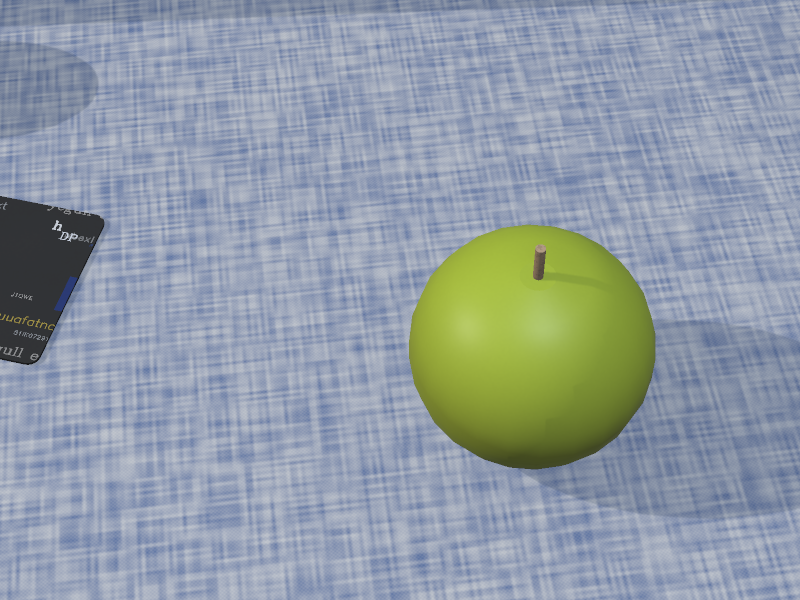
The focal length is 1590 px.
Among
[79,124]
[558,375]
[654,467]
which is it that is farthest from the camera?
[79,124]

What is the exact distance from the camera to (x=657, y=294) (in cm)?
44.0

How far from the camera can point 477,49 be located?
1.642ft

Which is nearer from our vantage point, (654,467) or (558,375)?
(558,375)

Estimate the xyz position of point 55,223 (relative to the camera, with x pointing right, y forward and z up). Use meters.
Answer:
(-0.099, 0.456, 0.022)

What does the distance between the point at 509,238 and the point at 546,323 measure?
0.091 ft

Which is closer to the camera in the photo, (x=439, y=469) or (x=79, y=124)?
(x=439, y=469)

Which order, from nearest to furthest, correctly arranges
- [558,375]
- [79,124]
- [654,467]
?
[558,375] → [654,467] → [79,124]

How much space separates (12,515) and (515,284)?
14.0 cm

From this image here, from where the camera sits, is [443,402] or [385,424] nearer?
[443,402]

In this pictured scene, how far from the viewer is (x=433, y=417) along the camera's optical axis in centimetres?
39.0

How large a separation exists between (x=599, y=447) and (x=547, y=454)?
0.049ft

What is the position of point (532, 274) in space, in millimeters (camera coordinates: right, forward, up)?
(31, 373, 6)

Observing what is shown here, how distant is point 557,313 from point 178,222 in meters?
0.137

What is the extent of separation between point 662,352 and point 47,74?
210mm

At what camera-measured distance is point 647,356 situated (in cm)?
38.0

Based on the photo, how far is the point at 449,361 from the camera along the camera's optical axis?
37.3 centimetres

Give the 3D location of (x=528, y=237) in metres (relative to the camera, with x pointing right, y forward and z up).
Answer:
(0.031, 0.383, 0.015)

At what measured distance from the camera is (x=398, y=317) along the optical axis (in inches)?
17.16

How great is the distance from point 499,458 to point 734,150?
14.3cm

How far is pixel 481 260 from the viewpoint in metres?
0.379

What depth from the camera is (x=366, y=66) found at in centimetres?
49.6

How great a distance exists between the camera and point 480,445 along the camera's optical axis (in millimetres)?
380
